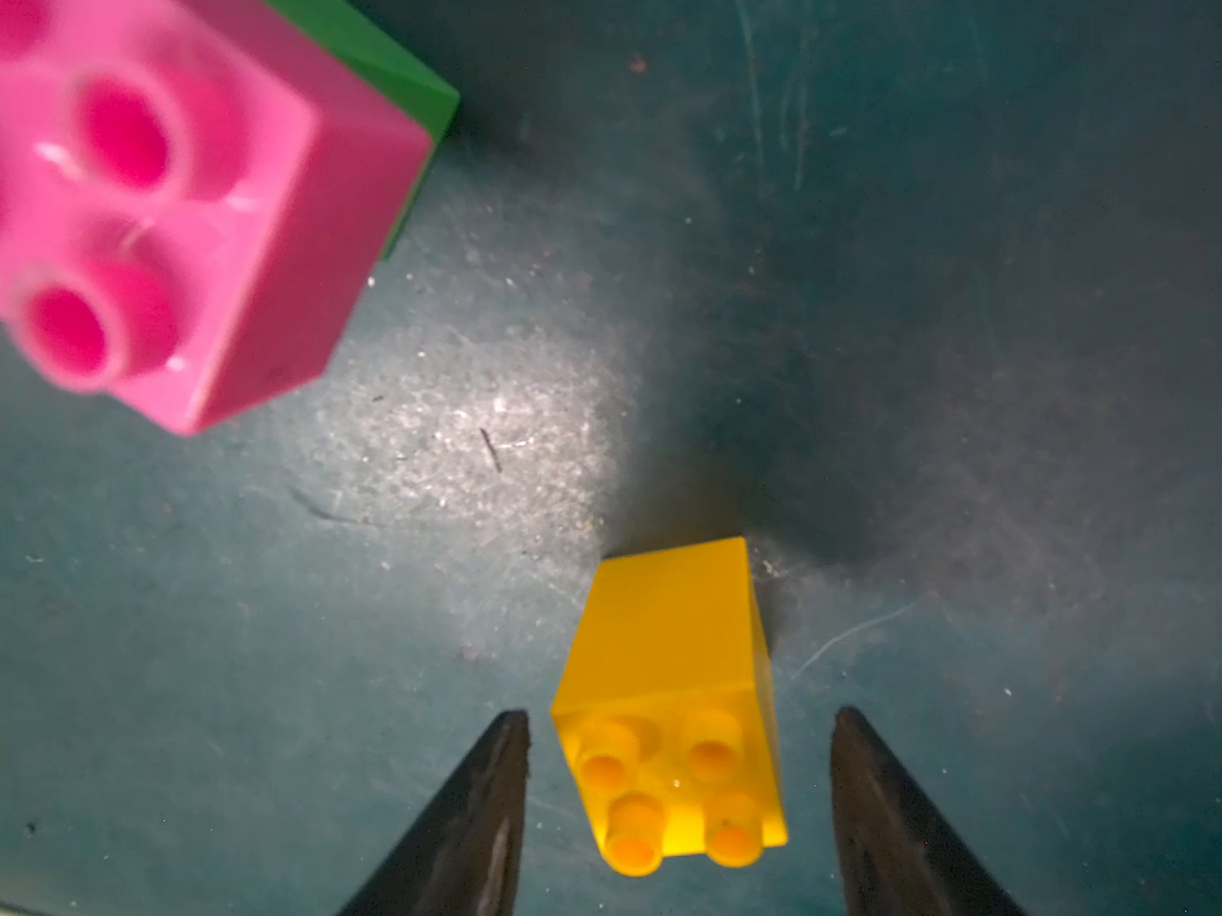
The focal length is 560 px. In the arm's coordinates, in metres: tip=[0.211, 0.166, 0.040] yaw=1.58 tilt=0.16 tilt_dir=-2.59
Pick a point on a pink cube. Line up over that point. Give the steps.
Pink cube: pixel (126, 161)
Spot straight below the gripper: (666, 746)
Error right in the picture ≈ -0.041 m
Error up in the picture ≈ 0.082 m
Picture right, in the arm's axes = (cos(yaw), sin(yaw)) = (cos(1.58), sin(1.58)) = (-0.009, 1.000)
Picture up, in the arm's axes = (-sin(yaw), cos(yaw)) = (-1.000, -0.009)
Move = error right * picture right + error up * picture up = -0.041 * (-0.009, 1.000) + 0.082 * (-1.000, -0.009) = (-0.082, -0.042) m
Goal = tip + move = (0.211, 0.166) + (-0.082, -0.042) = (0.129, 0.124) m
Length of the move = sqrt((-0.082)^2 + (-0.042)^2) = 0.092 m
Lined up before the move (within 0.02 m)? 0.092 >= 0.02, so no
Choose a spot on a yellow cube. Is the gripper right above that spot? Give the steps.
Yellow cube: pixel (663, 716)
Spot straight below the gripper: (666, 746)
Error right in the picture ≈ 0.000 m
Error up in the picture ≈ 0.016 m
Picture right, in the arm's axes = (cos(yaw), sin(yaw)) = (cos(1.58), sin(1.58)) = (-0.009, 1.000)
Picture up, in the arm's axes = (-sin(yaw), cos(yaw)) = (-1.000, -0.009)
Move = error right * picture right + error up * picture up = 0.000 * (-0.009, 1.000) + 0.016 * (-1.000, -0.009) = (-0.016, 0.000) m
Goal = tip + move = (0.211, 0.166) + (-0.016, 0.000) = (0.195, 0.166) m
Length of the move = sqrt((-0.016)^2 + 0.000^2) = 0.016 m
Lined up (within 0.02 m)? 0.016 < 0.02, so yes
